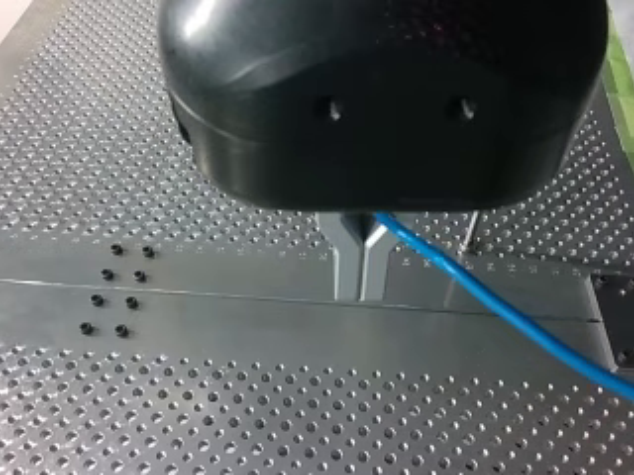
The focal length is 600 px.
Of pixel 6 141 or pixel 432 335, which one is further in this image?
pixel 6 141

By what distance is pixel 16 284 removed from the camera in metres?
0.546

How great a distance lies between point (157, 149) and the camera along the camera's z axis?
67.8cm

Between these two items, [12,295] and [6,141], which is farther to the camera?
[6,141]

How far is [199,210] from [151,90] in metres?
0.225

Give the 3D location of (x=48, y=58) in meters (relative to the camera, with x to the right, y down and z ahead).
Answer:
(-0.349, -0.233, 0.793)

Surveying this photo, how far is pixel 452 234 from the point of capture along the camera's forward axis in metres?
0.600

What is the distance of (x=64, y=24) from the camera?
849 mm

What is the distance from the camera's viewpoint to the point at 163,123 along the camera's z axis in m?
0.709

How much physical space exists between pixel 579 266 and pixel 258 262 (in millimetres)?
306

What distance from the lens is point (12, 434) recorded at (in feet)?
1.482

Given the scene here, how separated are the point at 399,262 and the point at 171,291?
0.214 m

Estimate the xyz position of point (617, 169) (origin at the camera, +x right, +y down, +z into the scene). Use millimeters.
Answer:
(331, -75, 671)

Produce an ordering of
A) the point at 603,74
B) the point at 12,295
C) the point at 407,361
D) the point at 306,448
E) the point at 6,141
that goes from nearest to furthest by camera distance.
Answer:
the point at 306,448 < the point at 407,361 < the point at 12,295 < the point at 6,141 < the point at 603,74

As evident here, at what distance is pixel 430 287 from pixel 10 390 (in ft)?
1.196

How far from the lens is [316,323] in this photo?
0.525 meters

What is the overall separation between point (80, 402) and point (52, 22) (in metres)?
0.605

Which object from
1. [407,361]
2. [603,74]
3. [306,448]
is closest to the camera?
[306,448]

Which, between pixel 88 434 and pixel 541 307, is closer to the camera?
pixel 88 434

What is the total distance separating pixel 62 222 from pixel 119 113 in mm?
179

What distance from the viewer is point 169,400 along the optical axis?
1.548ft

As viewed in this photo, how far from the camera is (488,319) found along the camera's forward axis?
53.2 cm

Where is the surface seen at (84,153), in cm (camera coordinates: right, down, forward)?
(-25.7, -9.3, 67.0)
